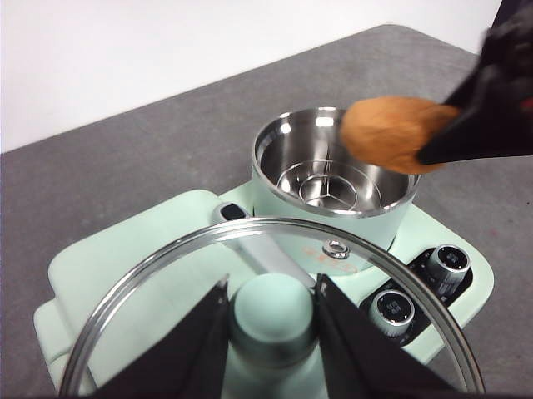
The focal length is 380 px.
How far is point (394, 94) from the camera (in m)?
0.719
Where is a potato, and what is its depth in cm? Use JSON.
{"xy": [391, 134], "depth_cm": 24.7}
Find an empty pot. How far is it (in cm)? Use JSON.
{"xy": [333, 174], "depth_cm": 42.4}
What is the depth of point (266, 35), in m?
0.752
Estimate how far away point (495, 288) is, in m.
0.423
